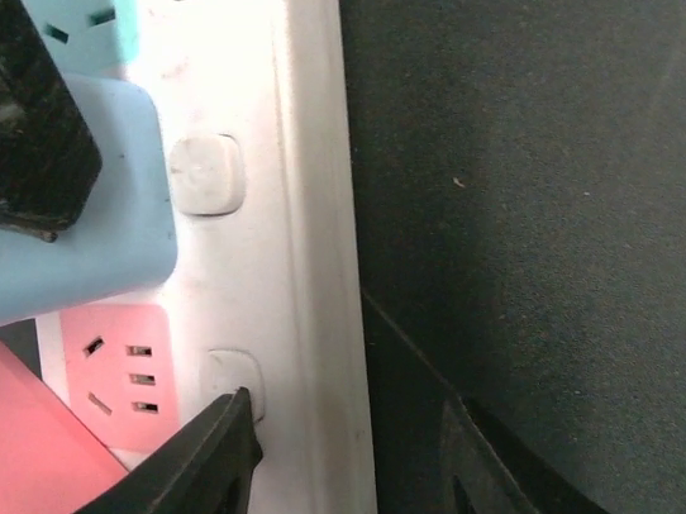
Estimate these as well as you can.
point x=387, y=358 range from camera: 4.6 inches
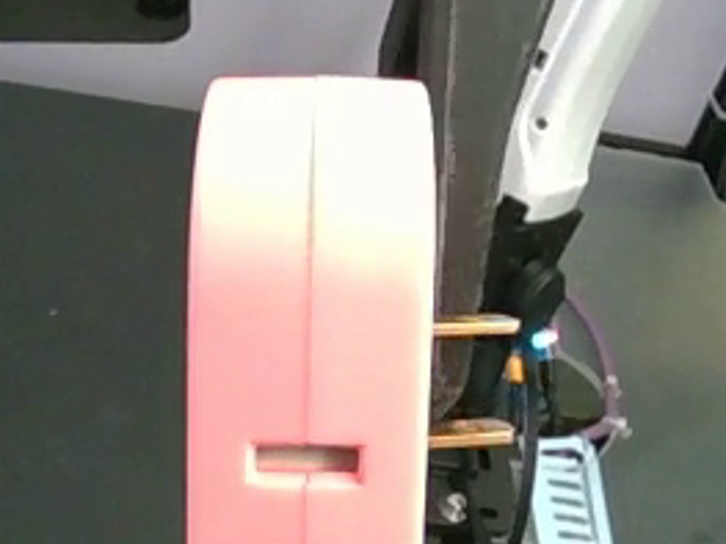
point x=710, y=407 range from camera: 25.6 inches
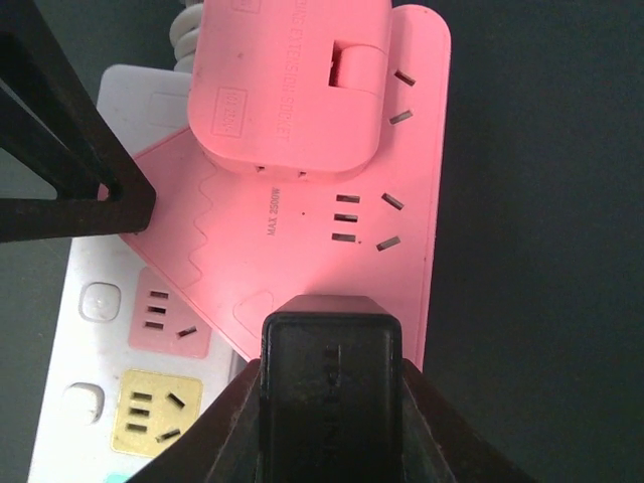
point x=164, y=143 range from camera: 5.4 inches
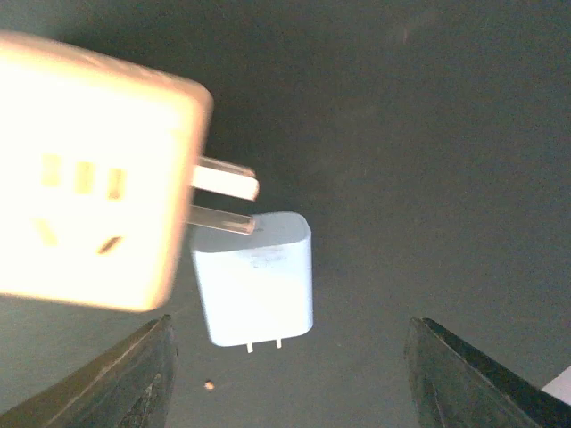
point x=467, y=159 range from camera: 5.8 inches
